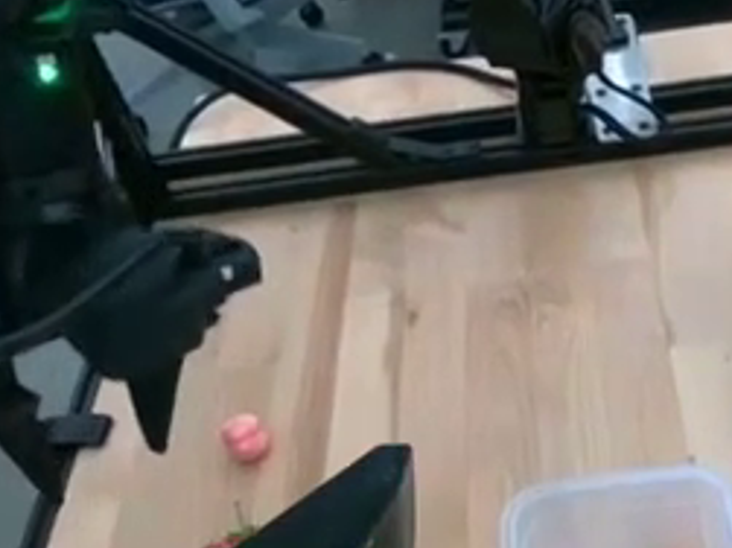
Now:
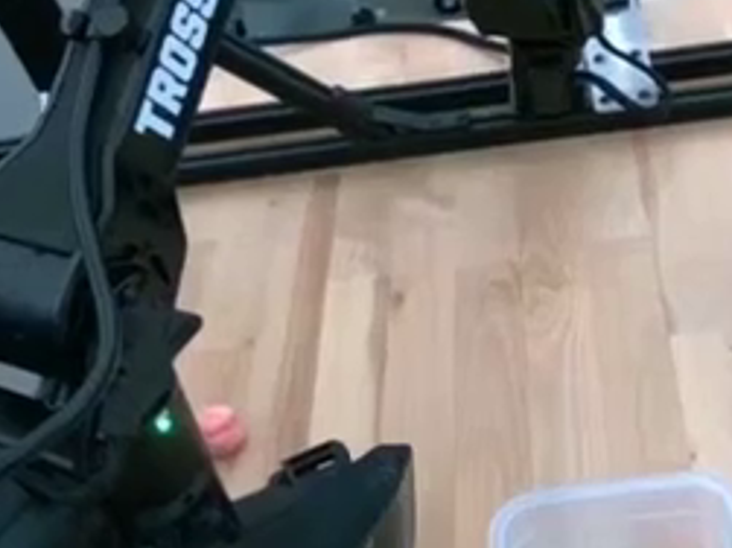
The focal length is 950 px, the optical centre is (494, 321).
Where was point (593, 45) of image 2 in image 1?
[594, 80]
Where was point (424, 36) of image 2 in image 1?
[434, 73]
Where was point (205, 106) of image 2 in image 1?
[231, 137]
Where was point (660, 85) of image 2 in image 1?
[659, 118]
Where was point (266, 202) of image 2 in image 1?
[288, 228]
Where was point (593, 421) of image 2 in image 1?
[597, 426]
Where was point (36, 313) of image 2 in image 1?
moved
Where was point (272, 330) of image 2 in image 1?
[293, 345]
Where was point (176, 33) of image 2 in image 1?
moved
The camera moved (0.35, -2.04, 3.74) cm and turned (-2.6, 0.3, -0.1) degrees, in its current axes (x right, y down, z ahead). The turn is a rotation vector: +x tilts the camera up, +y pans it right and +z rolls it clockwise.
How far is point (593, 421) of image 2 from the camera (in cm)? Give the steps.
Same point in image 1: (597, 426)
Lens distortion: small
With the camera's turn undone = (597, 426) rotated by (2.6, -0.3, 0.1) degrees = (591, 383)
Shift in y = 383 - 421 = -38 px
Pixels from centre = 383 - 321 = 62 px
Depth = (focal length * move down - pixels from centre * move ahead) / shift = (950 * (-2.04) - 62 * 3.74) / (-38) = (-1938 - 231.88) / (-38) = -2169.88 / (-38) = 57.1 cm
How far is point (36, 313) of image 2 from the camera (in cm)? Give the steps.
Same point in image 1: it moved, so can't triangulate
Depth ~ 32.4 cm
